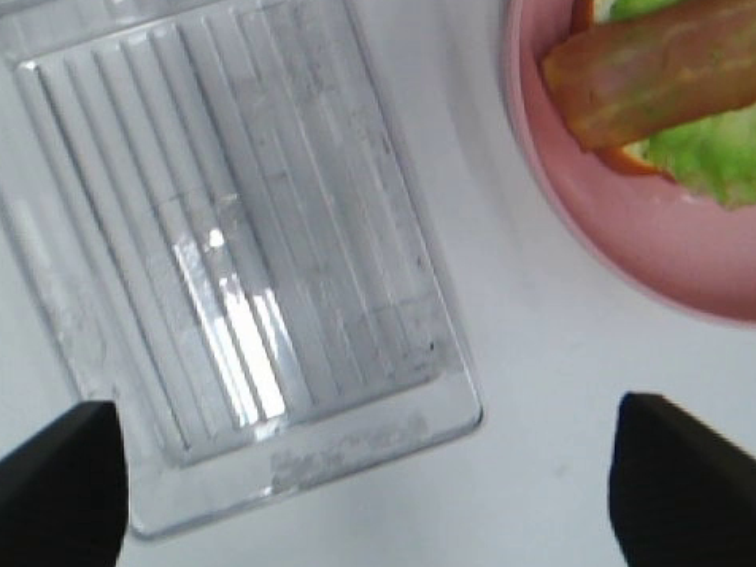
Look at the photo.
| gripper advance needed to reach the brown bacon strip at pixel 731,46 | 19cm |
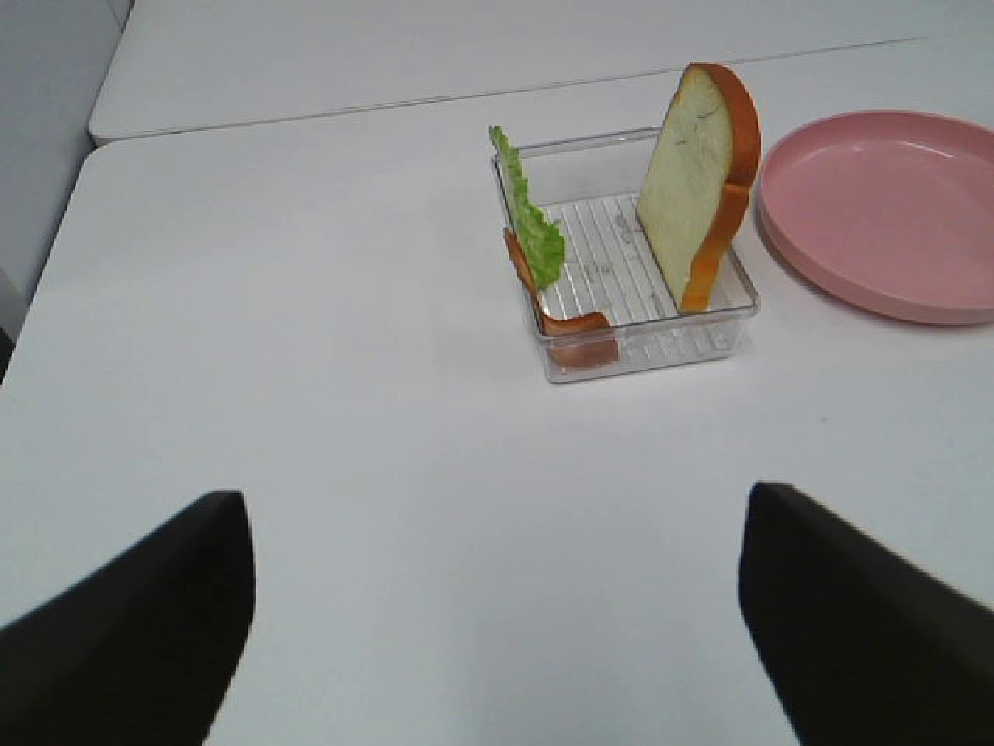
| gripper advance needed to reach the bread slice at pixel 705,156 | 36cm |
